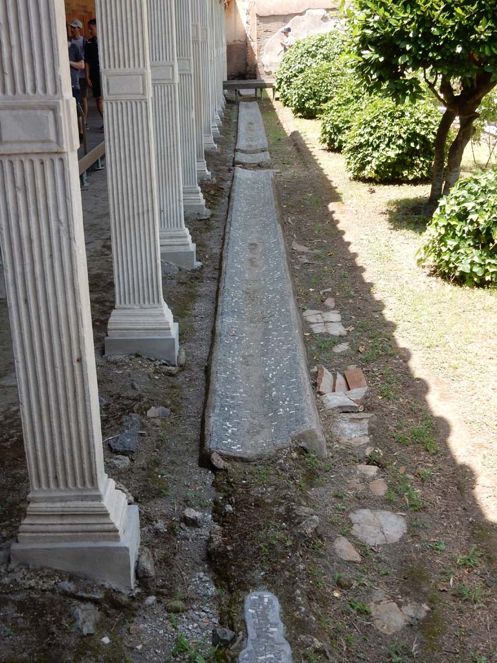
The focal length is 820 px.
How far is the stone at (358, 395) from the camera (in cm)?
366.2
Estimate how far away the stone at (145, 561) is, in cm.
246.7
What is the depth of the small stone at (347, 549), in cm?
261.3
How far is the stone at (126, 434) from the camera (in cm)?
330.0
